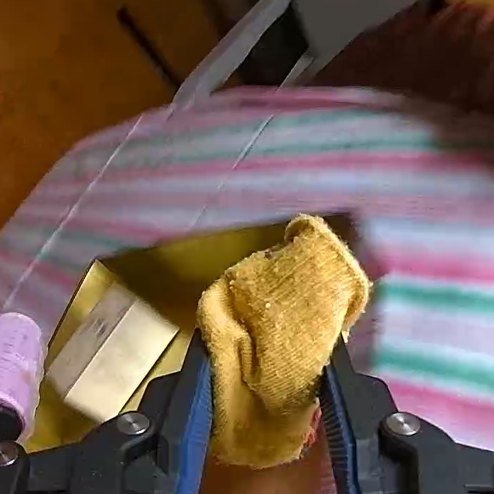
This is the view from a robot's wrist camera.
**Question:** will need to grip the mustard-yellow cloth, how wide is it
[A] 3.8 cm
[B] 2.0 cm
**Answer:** [A] 3.8 cm

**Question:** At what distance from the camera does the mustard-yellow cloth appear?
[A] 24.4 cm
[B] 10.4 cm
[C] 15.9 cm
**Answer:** [B] 10.4 cm

